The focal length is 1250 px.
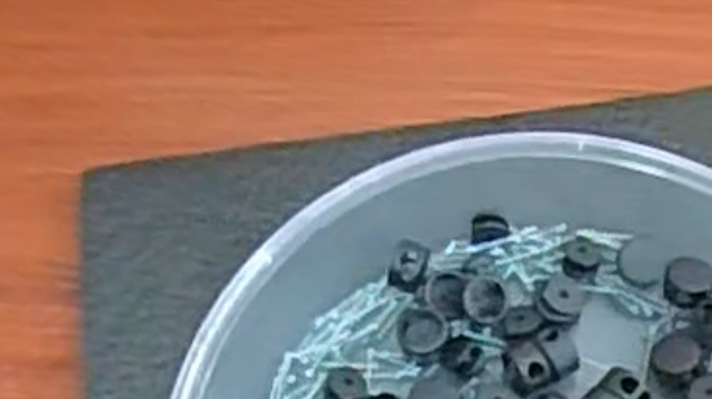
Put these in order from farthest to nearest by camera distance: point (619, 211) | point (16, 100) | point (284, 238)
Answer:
point (16, 100) → point (619, 211) → point (284, 238)

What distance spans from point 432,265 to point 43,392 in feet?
0.46

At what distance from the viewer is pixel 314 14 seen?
556 millimetres

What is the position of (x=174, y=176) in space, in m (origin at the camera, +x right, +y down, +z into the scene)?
(-0.069, -0.009, 0.491)

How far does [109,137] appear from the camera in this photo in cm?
51.6

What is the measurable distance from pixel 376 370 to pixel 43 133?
0.584 feet

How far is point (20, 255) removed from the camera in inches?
18.96

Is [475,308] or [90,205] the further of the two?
[90,205]

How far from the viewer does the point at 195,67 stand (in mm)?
539

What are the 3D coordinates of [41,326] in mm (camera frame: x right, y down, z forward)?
(-112, 45, 462)

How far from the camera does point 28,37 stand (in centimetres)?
53.9

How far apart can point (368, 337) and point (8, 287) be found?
0.14 metres

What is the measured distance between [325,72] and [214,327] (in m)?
0.17

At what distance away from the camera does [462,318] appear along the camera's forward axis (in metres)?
0.43

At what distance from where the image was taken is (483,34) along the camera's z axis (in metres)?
0.55

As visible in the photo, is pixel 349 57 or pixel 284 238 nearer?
pixel 284 238

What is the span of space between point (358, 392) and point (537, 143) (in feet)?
0.35

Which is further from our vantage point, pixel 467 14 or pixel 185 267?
pixel 467 14

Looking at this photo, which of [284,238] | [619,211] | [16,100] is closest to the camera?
[284,238]

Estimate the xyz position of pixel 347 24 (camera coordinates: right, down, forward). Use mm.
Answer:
(-3, -76, 553)

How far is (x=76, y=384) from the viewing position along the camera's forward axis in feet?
1.45

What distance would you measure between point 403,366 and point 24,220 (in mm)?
162

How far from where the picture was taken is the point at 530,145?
438mm
